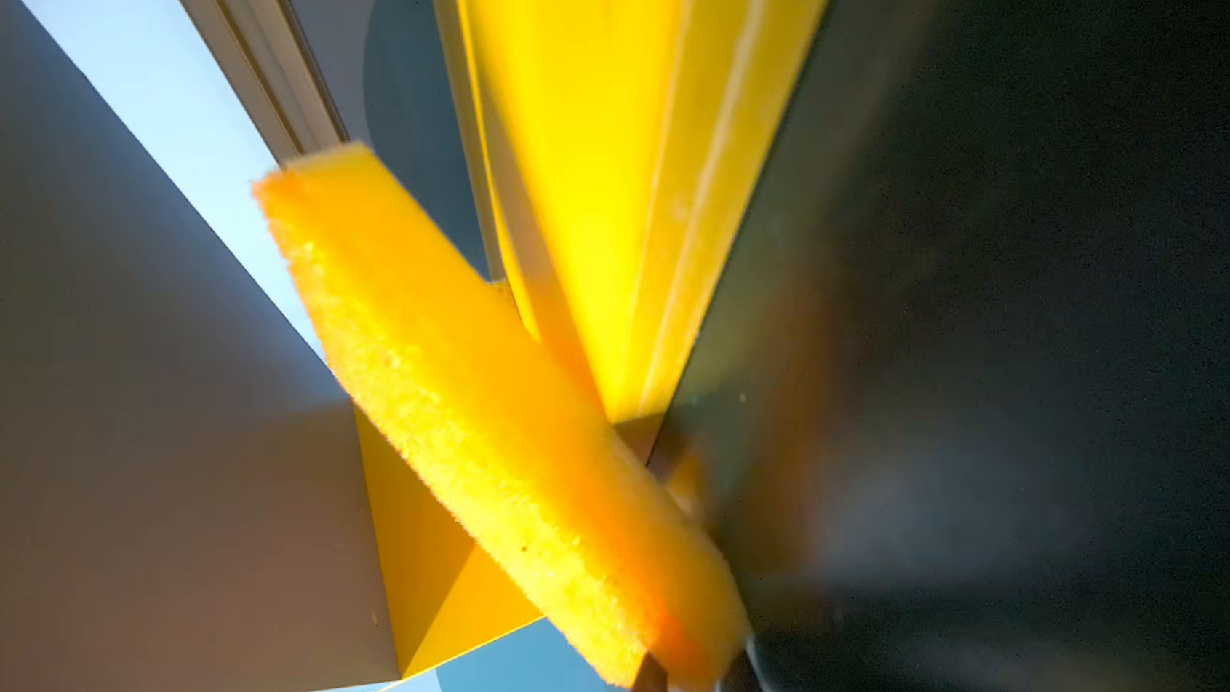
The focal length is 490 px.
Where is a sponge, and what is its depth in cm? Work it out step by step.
Pixel: (485, 416)
Endpoints: (278, 170), (715, 684)
Size in the image = sqrt((715 - 278)^2 + (684 - 170)^2) = 675 px
True size ≈ 10.8 cm
Depth = focal length * true size / size in the image = 490 * 10.8 / 675 = 7.8 cm
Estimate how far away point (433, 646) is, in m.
0.326
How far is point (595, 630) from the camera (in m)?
0.092
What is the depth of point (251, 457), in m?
0.209
